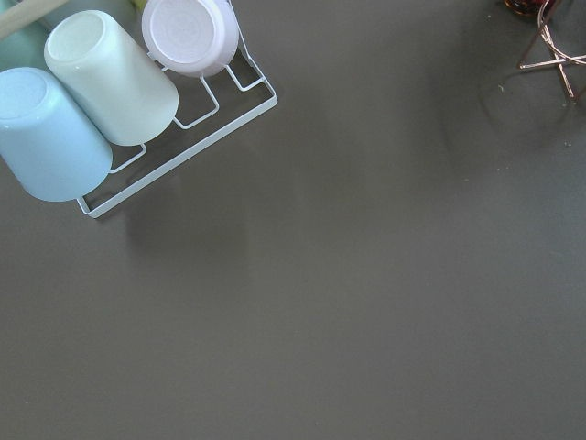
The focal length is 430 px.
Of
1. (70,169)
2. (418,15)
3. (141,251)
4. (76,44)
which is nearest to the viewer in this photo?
(76,44)

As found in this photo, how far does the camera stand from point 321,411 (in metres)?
0.37

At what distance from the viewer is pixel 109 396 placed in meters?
0.39

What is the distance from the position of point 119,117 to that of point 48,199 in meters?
0.09

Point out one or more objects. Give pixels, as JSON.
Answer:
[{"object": "cup rack", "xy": [178, 121]}]

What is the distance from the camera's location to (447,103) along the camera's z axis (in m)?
0.43

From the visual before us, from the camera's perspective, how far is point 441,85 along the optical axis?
1.425 feet

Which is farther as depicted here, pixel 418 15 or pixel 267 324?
pixel 418 15

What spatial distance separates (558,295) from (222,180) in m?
0.33

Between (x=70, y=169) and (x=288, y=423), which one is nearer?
(x=70, y=169)

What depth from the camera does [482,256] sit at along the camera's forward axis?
386 mm

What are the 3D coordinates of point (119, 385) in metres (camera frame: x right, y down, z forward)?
(-0.160, 0.150, 0.392)

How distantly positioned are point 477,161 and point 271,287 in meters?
0.23

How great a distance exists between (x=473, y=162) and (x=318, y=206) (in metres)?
0.15

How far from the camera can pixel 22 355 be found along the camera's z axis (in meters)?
0.41

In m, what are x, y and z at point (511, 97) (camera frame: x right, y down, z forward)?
(0.217, -0.124, 0.423)

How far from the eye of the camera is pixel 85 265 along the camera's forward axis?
0.43m

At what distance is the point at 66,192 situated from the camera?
34.1 centimetres
